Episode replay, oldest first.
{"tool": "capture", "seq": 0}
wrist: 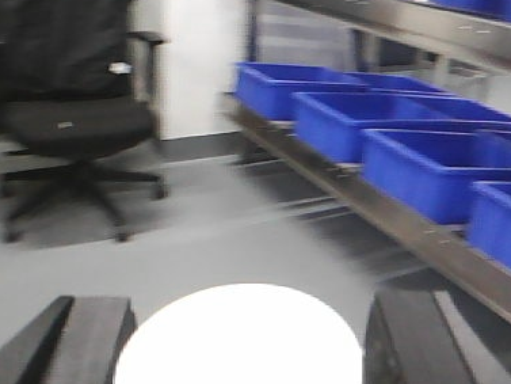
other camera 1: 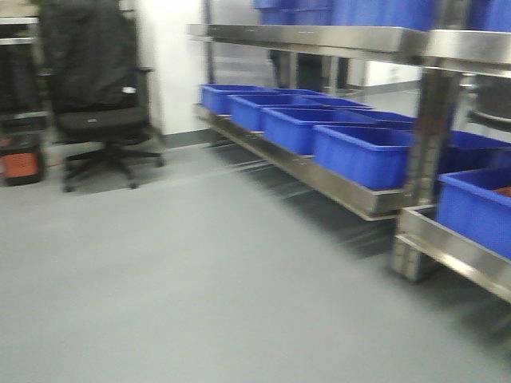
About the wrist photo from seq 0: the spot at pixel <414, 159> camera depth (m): 1.65
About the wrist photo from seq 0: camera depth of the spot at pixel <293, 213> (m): 2.67
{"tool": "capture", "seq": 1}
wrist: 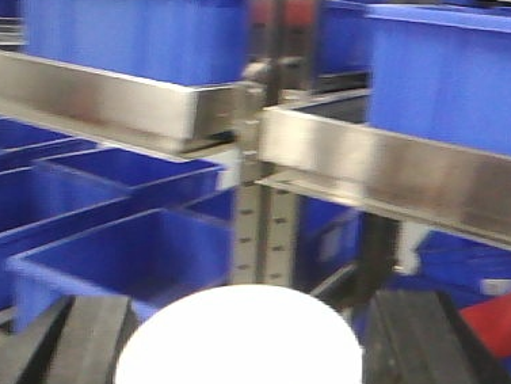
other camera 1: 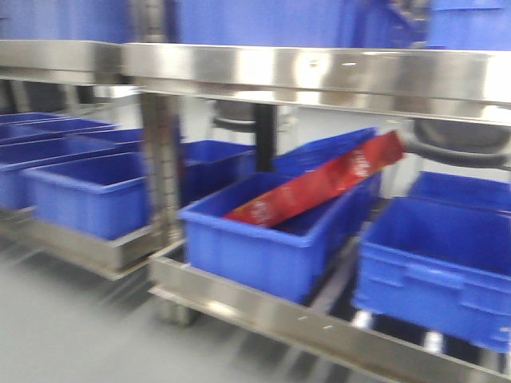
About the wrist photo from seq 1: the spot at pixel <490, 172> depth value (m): 0.73
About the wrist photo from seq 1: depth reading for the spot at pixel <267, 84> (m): 1.00
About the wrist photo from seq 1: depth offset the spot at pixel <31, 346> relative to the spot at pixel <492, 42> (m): -0.65
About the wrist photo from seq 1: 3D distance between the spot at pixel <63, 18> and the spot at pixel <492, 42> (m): 0.69
